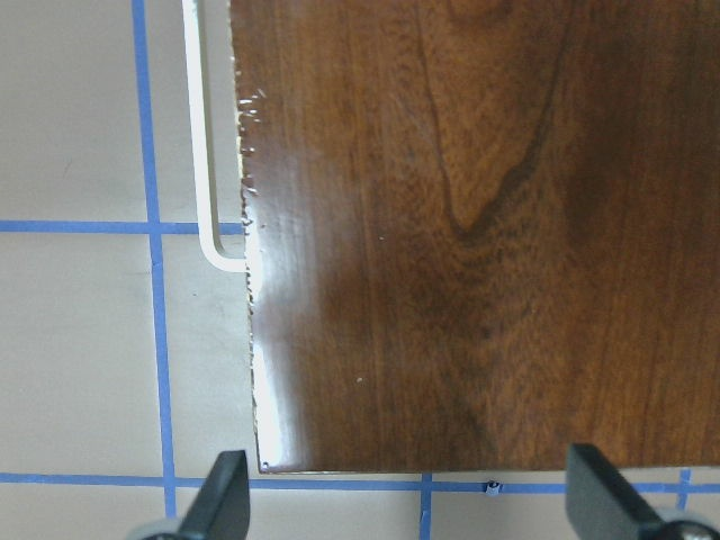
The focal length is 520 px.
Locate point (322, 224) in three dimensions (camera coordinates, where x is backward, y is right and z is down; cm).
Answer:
(-23.0, -1.8, -2.1)

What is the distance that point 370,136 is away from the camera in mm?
223

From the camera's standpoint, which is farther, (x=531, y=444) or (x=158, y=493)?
(x=158, y=493)

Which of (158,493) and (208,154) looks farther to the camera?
(158,493)

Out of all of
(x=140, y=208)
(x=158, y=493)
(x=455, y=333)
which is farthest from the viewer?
(x=158, y=493)

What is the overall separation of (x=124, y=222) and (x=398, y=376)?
0.307 meters

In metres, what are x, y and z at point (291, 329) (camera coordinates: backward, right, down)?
(-0.239, -0.033, 0.026)

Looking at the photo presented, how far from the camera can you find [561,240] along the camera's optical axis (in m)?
0.232

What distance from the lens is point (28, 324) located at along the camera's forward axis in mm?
457

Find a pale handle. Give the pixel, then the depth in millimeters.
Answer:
[200,145], 282 millimeters

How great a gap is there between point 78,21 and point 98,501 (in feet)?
1.382

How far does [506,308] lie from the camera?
23.8 centimetres

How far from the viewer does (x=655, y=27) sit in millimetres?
216

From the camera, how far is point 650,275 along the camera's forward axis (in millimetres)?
236

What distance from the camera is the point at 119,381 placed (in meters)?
0.466

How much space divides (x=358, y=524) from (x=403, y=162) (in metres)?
0.390

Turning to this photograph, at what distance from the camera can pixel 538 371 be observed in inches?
9.61

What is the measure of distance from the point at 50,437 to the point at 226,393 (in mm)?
170
